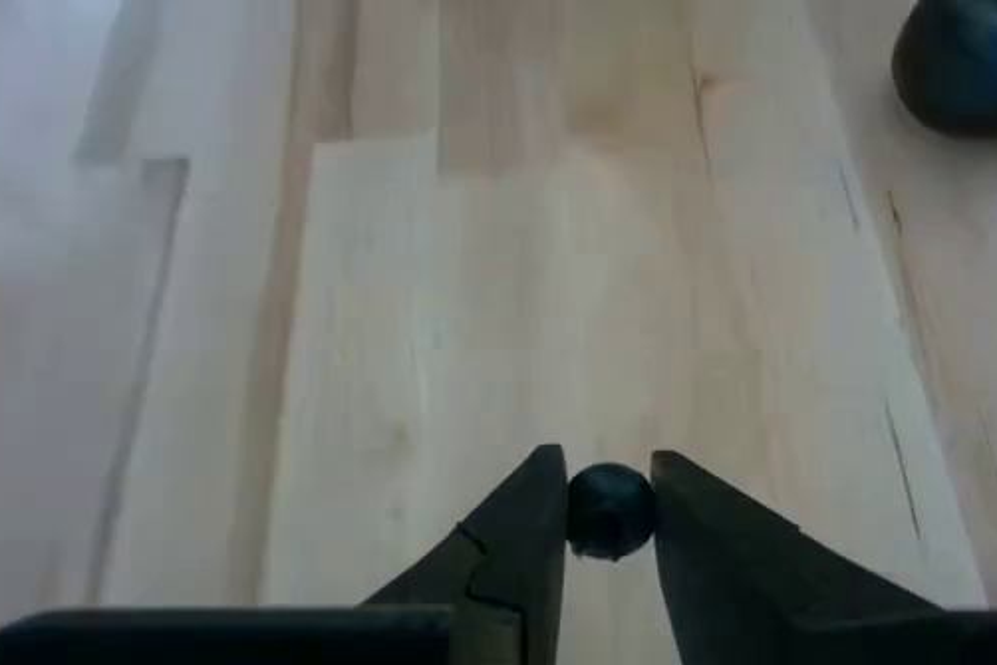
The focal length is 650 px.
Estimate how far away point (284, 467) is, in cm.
17.5
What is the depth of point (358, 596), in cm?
16.0
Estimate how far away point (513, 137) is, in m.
0.217
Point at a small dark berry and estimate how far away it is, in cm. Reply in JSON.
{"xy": [608, 509], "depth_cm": 9.8}
